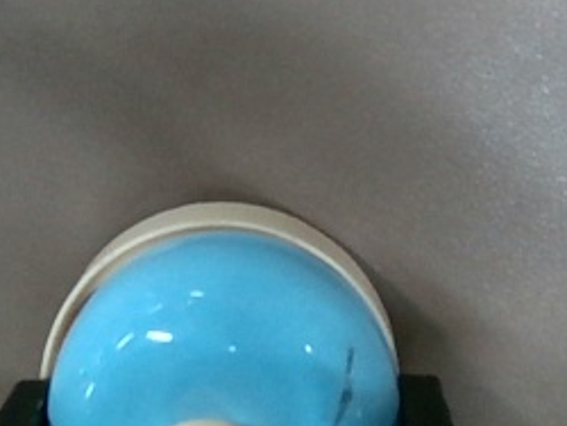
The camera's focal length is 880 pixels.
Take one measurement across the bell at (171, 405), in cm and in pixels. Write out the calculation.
Actual span ≈ 5.3 cm
Endpoints: (50, 416), (395, 386)
Apparent span = √((395 - 50)² + (416 - 386)²) = 346 px
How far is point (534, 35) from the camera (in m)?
0.16
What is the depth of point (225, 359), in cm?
12.6
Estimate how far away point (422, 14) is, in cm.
16.0
